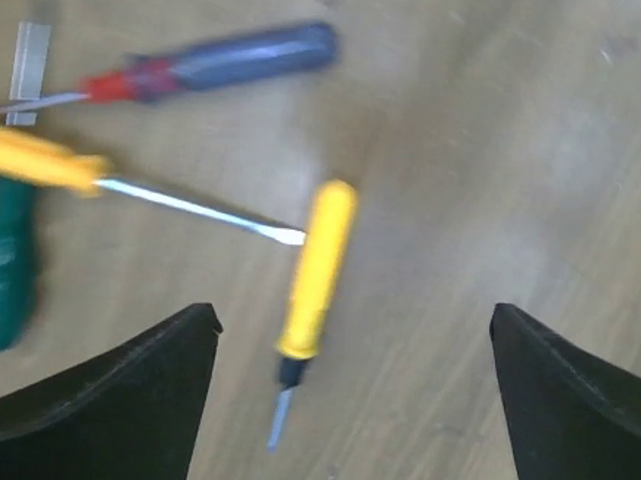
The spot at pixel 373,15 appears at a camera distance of 226 millimeters.
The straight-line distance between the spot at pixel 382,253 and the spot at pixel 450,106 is 71 millimeters.
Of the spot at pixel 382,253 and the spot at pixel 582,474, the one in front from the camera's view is the spot at pixel 582,474.
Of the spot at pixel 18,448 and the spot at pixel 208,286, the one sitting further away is the spot at pixel 208,286.
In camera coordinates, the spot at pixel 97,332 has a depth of 295 millimeters.
